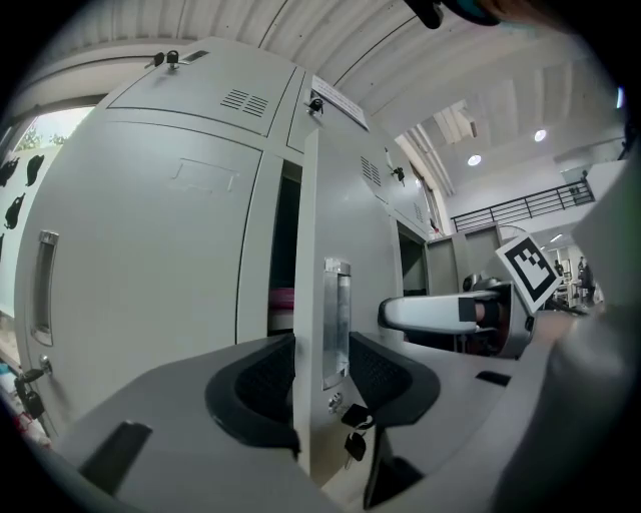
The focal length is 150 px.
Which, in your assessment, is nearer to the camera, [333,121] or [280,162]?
[280,162]

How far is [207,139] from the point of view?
126 mm

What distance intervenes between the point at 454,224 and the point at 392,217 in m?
6.596

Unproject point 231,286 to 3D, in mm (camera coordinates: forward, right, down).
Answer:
(127, -80, 26)

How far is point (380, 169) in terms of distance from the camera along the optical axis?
1.179 ft

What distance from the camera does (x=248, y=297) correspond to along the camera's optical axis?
0.440 feet

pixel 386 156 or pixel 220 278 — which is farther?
pixel 386 156

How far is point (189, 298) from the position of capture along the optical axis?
103 mm

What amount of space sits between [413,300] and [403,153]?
76.2 centimetres

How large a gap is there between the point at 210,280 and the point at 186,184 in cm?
9.8

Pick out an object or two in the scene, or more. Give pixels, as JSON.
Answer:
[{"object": "door", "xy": [350, 219]}, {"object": "metal handle", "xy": [338, 321]}, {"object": "key", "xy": [353, 441]}]

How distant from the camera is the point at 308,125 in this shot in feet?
0.754

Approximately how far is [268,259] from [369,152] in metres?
0.388

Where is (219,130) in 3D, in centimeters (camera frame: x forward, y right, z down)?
(13.5, -12.4, -15.9)

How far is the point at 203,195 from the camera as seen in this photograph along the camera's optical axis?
121 millimetres

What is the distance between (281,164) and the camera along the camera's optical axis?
18.2 cm

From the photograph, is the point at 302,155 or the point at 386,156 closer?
the point at 302,155

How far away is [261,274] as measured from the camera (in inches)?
5.73
